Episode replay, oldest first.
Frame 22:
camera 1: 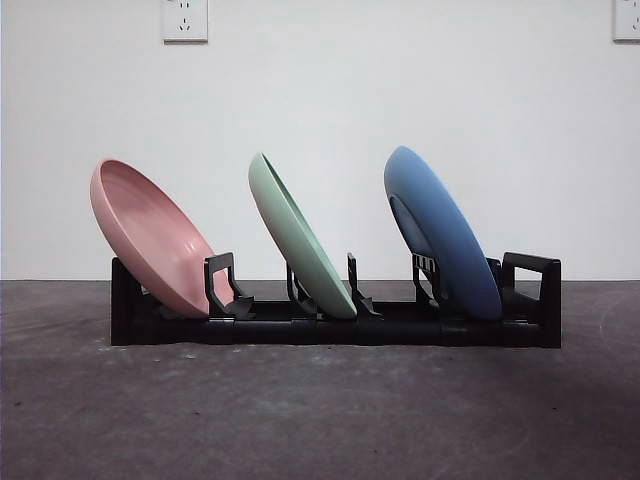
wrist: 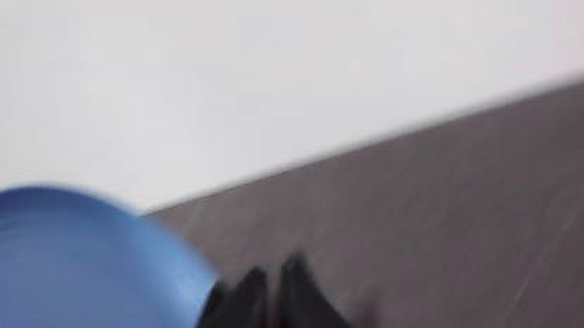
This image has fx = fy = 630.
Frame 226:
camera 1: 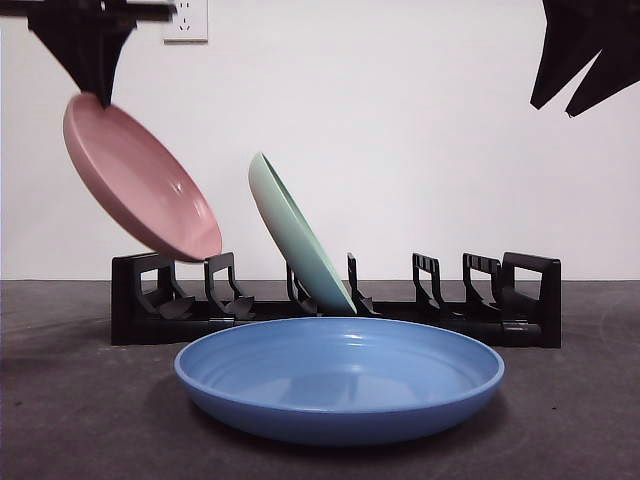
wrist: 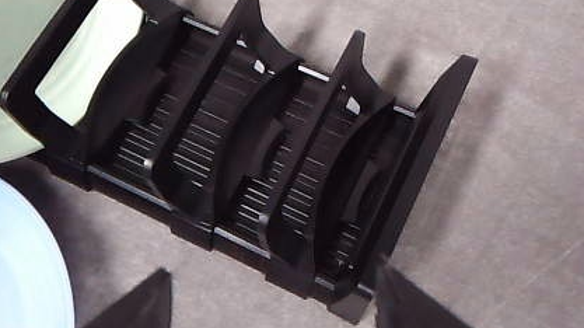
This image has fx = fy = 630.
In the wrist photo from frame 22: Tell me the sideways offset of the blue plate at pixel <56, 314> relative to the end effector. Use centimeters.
It comes to 11.8 centimetres to the left.
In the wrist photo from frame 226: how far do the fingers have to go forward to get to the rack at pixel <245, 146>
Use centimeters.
20.2 centimetres ahead.
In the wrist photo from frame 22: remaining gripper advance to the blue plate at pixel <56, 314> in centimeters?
18.6 centimetres in the pointing direction.
